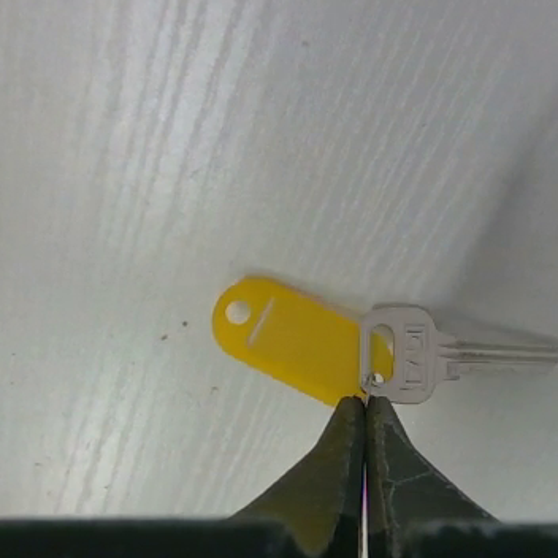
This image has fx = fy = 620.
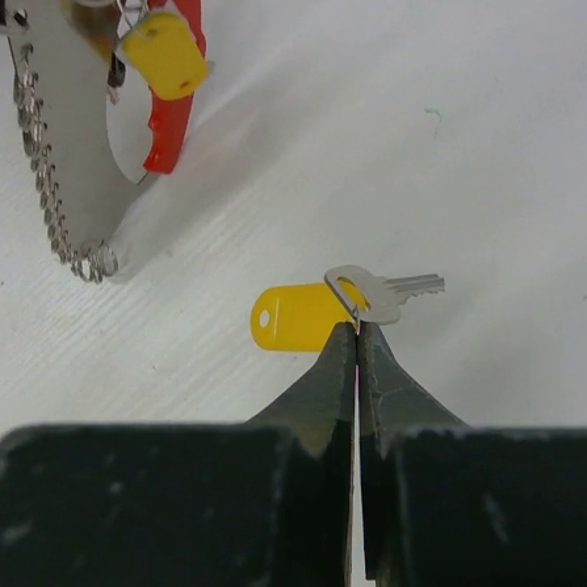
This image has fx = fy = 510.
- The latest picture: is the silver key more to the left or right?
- right
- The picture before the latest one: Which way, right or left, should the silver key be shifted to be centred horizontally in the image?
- left
